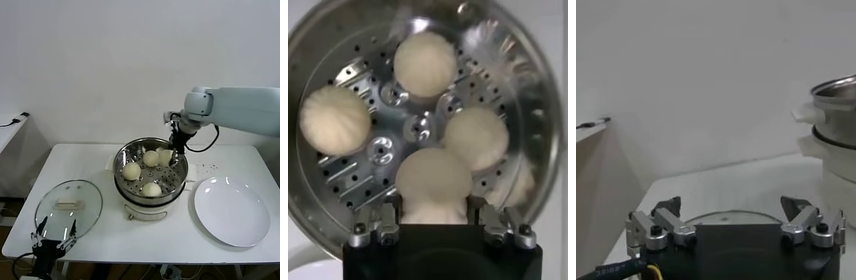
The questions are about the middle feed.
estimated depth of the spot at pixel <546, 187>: 10 inches
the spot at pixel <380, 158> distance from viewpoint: 12 inches
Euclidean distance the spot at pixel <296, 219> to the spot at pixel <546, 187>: 9 inches
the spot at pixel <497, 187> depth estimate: 12 inches
